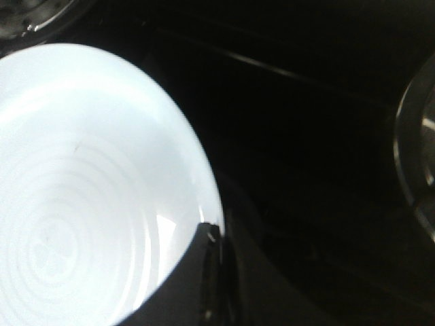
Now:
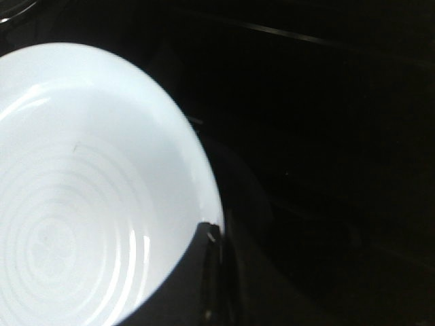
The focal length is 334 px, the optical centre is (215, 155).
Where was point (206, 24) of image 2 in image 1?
[207, 71]
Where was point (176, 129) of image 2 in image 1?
moved
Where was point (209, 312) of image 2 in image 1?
on the gripper
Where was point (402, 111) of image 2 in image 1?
[361, 162]
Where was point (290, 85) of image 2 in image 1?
[274, 131]
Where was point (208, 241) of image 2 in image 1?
on the gripper
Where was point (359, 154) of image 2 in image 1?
[325, 194]
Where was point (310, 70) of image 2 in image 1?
[290, 121]
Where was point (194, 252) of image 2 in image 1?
on the gripper
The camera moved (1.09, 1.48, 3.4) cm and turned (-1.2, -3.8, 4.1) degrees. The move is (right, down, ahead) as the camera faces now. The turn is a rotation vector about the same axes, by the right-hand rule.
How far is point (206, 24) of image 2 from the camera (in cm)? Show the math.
In image 1: (207, 71)
Lens distortion: small
Without the rotation = (207, 71) rotated by (1.2, 3.8, -4.1) degrees = (223, 64)
Shift in y = 64 - 24 = 40 px
Pixels from centre = 64 - 155 = -91 px
Depth = (focal length · move down - pixels from centre · move ahead) / shift = (334 · 1.48 - (-91) · 3.4) / 40 = (494.32 - (-309.4)) / 40 = 803.72 / 40 = 20.1 cm
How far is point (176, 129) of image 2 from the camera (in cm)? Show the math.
In image 1: it moved, so can't triangulate
Depth by eye ≈ 12.3 cm
